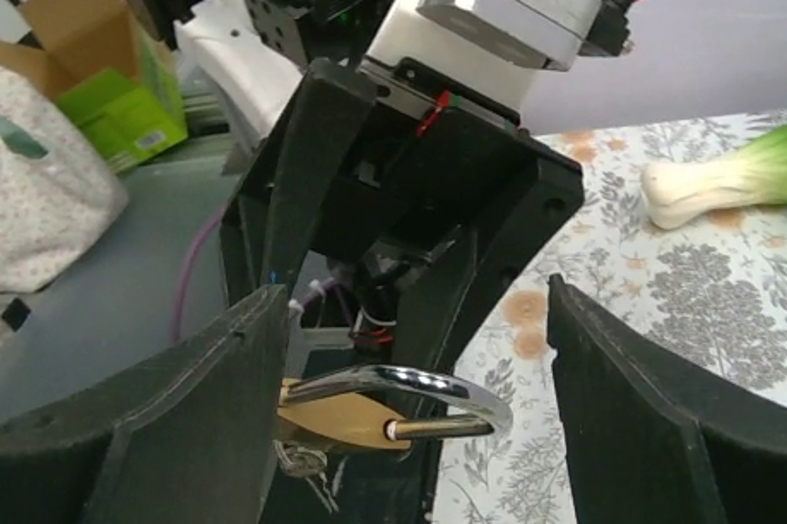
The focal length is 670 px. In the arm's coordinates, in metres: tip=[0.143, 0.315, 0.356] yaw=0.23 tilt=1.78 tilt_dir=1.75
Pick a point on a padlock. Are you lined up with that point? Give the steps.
Padlock: at (373, 404)
Spot straight below the gripper: below the image
Offset right in the image ≈ -0.036 m
Offset up in the image ≈ 0.035 m
Image right, in the arm's axes = (cos(yaw), sin(yaw)) = (cos(0.23), sin(0.23)) = (0.974, 0.228)
Image up, in the arm's axes = (-sin(yaw), cos(yaw)) = (-0.228, 0.974)
Move = offset right · image right + offset up · image up = -0.036 · (0.974, 0.228) + 0.035 · (-0.228, 0.974) = (-0.043, 0.026) m
New position = tip + move = (0.143, 0.315) + (-0.043, 0.026) = (0.100, 0.341) m
Distance to move = √((-0.043)² + 0.026²) = 0.050 m
Lined up (within 0.02 m)? 0.050 ≥ 0.02, so no
